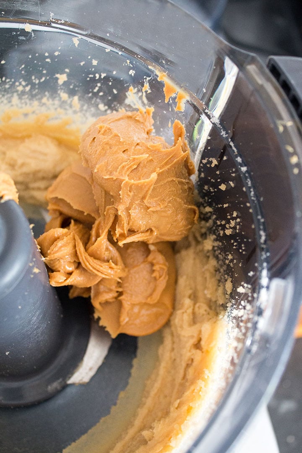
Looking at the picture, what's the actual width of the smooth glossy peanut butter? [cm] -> 6.3
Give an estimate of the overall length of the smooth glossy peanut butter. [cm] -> 10.0
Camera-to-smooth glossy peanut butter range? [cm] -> 25.3
